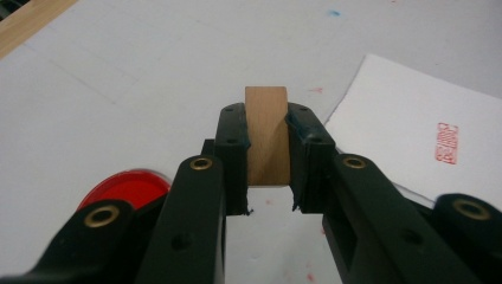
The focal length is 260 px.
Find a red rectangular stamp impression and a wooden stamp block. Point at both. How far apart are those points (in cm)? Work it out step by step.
Red rectangular stamp impression: pixel (446, 143), depth ~ 18.6 cm
Wooden stamp block: pixel (266, 135), depth ~ 10.2 cm
Gap across the image ~ 13.7 cm
Depth gap = 18.6 - 10.2 = 8.4 cm
Total distance = sqrt(gap across the image**2 + depth gap**2) = sqrt(13.7**2 + 8.4**2) = 16.1 cm
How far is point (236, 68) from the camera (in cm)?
23.5
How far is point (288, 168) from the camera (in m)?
0.101
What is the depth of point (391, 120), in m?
0.198
